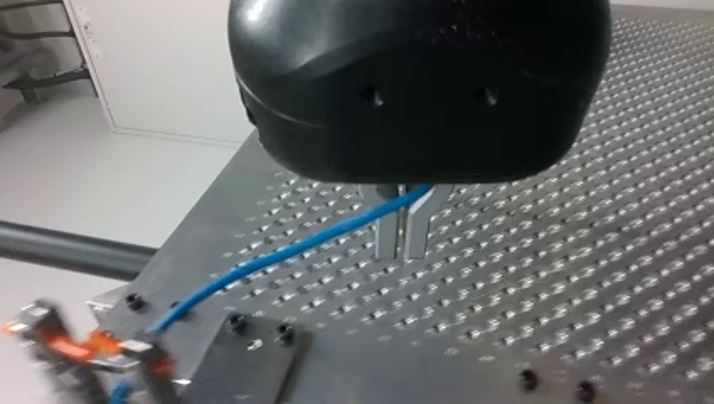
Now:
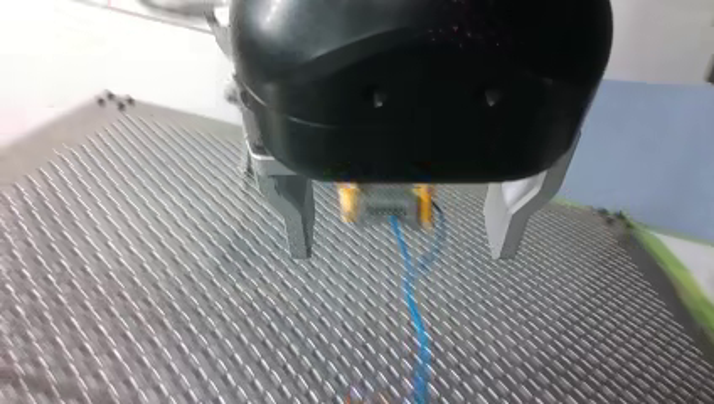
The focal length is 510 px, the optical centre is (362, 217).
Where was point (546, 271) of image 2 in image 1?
out of view
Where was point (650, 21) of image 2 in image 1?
out of view
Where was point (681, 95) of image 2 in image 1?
out of view
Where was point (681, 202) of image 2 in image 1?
out of view
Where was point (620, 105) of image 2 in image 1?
out of view
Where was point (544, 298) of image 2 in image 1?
out of view
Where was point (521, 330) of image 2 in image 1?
out of view
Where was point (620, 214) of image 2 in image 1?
out of view
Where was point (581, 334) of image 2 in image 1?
out of view
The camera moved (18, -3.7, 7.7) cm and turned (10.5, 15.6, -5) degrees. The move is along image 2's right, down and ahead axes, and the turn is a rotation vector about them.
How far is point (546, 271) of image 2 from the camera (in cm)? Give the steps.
Match in image 1: out of view, so can't triangulate
Depth by eye ≈ 59.9 cm
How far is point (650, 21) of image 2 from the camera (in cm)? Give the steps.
Match in image 1: out of view, so can't triangulate
Depth by eye ≈ 100.2 cm
